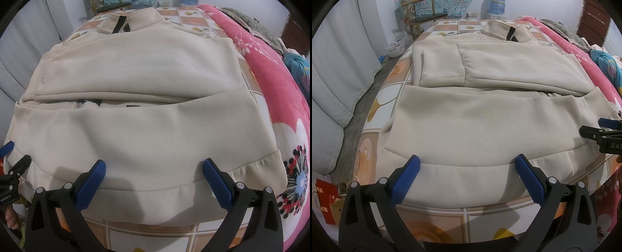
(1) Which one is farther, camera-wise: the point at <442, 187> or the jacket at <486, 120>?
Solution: the jacket at <486, 120>
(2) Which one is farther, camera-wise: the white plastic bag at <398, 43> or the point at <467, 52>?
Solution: the white plastic bag at <398, 43>
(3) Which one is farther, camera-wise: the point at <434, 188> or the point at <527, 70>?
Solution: the point at <527, 70>
